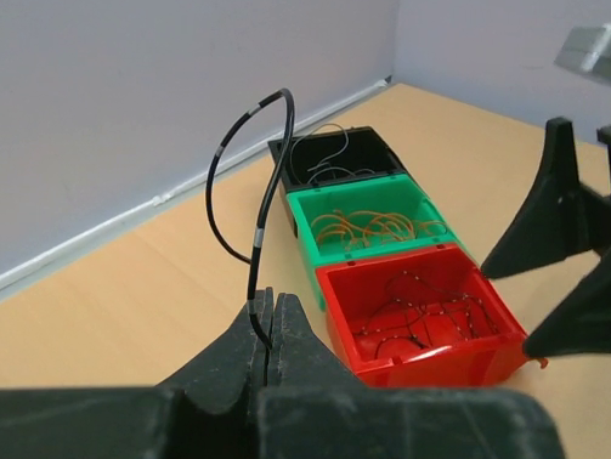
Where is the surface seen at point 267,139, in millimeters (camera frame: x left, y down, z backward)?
(61, -145, -773)

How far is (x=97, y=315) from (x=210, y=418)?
51.6 centimetres

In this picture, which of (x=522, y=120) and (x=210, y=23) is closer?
(x=210, y=23)

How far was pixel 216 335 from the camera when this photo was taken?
0.482 m

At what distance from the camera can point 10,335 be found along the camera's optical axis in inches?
19.04

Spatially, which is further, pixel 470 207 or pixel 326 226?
pixel 470 207

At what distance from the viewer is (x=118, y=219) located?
62.5cm

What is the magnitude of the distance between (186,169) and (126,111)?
0.130 metres

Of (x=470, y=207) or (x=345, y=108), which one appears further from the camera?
(x=345, y=108)

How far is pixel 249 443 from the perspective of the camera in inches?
2.07

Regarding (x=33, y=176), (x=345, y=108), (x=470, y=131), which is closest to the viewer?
(x=33, y=176)

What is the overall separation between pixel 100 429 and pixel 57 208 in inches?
23.66

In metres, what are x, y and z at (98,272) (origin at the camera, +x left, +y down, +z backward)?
(0.246, 0.051, -0.557)

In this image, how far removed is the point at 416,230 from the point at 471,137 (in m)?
0.294

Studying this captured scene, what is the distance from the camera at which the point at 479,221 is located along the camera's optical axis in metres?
0.618

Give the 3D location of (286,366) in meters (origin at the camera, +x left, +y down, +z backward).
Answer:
(0.004, 0.025, -0.085)

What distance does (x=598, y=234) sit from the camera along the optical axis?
325mm

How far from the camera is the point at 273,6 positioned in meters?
0.663

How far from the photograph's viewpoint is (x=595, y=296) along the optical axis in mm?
242

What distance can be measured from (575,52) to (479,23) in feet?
1.970

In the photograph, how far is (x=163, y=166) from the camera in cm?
64.8

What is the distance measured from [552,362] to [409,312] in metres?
0.140

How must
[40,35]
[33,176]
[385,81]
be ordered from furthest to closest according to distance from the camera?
[385,81] > [33,176] > [40,35]
